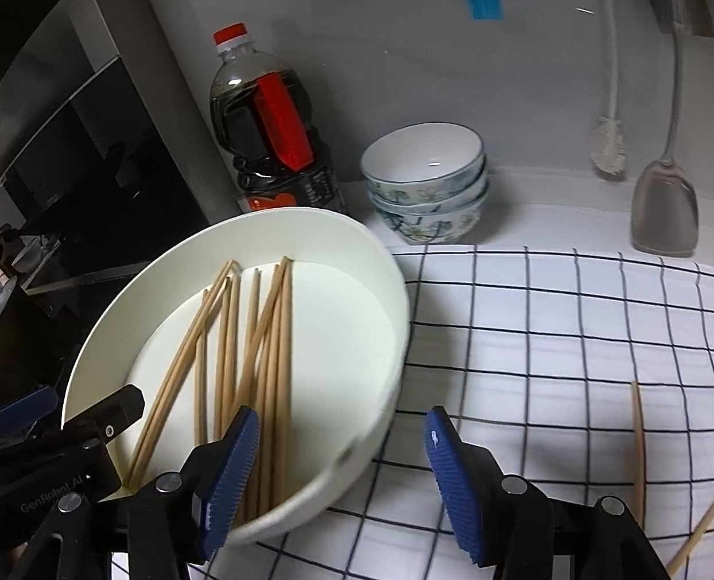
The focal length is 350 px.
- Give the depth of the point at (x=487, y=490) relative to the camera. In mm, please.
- 71 mm.
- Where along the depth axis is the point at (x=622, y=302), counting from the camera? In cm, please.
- 24.2 cm.
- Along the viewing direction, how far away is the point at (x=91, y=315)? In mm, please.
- 457 mm.
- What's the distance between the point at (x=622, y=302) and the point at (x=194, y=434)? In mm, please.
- 363 mm.
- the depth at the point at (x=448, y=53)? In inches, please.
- 11.4 in.
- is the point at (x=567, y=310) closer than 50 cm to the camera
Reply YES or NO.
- YES.
